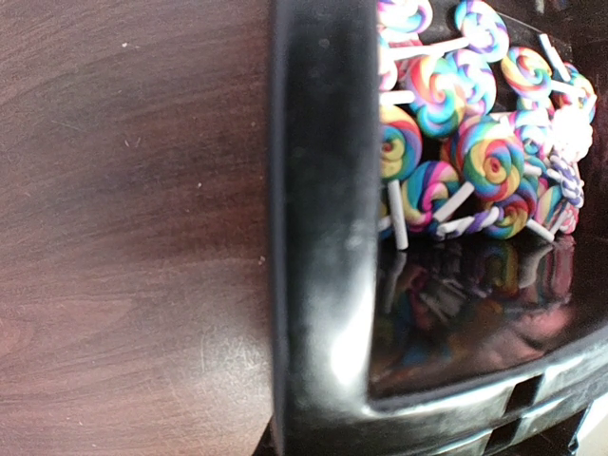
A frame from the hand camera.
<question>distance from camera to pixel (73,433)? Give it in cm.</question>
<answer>14.8 centimeters</answer>
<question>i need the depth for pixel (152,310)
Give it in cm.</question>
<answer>15.3 centimeters</answer>
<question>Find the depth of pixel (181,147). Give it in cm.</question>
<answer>14.6 centimeters</answer>
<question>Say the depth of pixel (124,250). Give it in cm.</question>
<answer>14.6 centimeters</answer>
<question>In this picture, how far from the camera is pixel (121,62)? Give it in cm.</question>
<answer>13.1 centimeters</answer>
